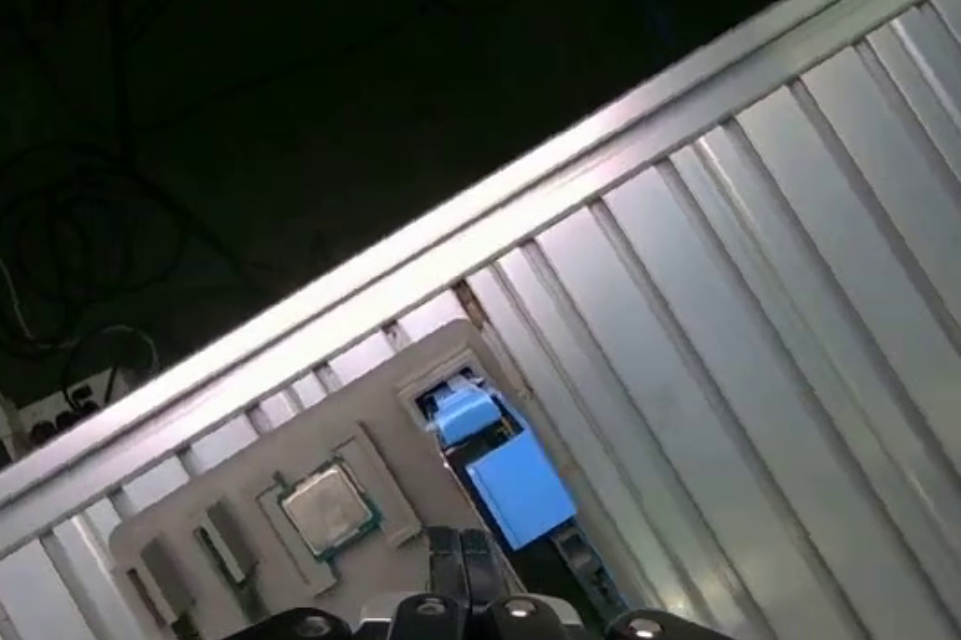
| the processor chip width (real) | 34 millimetres |
